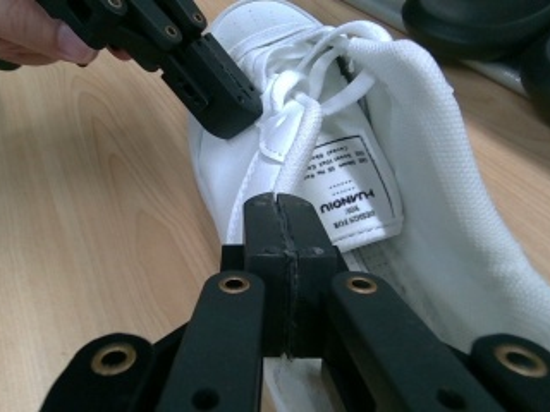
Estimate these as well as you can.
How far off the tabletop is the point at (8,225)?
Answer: about 0.0 cm
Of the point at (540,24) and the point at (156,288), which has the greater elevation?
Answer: the point at (540,24)
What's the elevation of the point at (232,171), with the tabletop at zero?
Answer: about 5.3 cm
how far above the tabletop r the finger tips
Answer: about 8.0 cm
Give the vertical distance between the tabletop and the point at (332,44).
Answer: about 8.0 cm
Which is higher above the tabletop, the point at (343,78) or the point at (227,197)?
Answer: the point at (343,78)
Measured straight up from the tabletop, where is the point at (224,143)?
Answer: about 5.6 cm
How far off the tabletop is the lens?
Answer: about 17.6 cm
